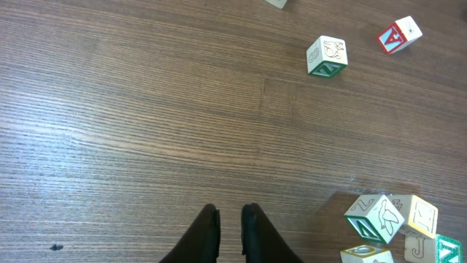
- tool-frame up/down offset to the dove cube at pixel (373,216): Down by 8.1 cm
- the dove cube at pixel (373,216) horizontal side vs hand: Right
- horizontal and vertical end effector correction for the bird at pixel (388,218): Right by 13.5 cm, down by 8.5 cm
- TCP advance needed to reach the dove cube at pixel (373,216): 7.9 cm
